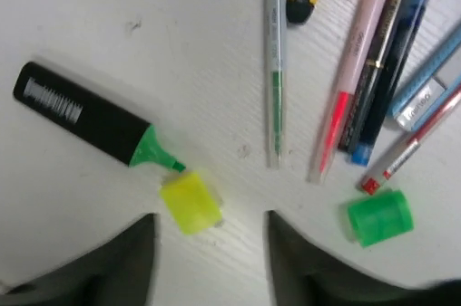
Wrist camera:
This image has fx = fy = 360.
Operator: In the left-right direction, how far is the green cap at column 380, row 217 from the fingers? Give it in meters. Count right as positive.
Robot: 0.093
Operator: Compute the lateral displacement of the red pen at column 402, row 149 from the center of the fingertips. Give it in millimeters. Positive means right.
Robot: 103
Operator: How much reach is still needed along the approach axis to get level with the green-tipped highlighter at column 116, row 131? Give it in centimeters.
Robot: 5.6
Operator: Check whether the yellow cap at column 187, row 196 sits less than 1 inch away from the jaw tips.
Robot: Nope.
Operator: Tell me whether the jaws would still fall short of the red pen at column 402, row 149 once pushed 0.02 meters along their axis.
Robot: Yep.
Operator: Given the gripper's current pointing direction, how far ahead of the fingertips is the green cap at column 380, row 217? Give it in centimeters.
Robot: 2.8
